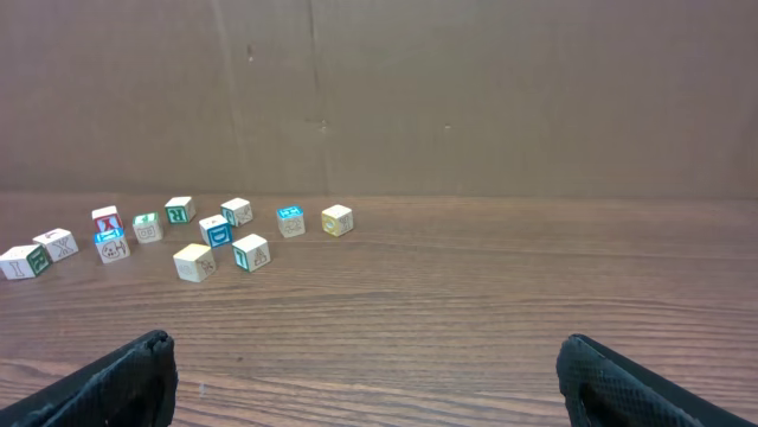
the yellow-green cube measured width (m) = 0.04
depth to the yellow-green cube (m) = 0.43
